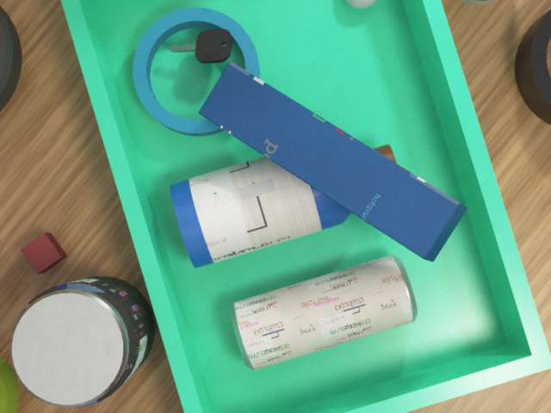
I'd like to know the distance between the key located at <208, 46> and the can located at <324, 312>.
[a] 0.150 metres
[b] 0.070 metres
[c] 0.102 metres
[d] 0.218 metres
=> d
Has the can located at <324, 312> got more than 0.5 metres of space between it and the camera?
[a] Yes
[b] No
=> a
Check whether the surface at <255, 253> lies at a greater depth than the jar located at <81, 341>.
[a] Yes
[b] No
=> a
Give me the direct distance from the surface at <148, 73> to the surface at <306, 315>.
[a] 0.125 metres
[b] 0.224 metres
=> b
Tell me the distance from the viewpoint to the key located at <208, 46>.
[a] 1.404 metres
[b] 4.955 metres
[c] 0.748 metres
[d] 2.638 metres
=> c
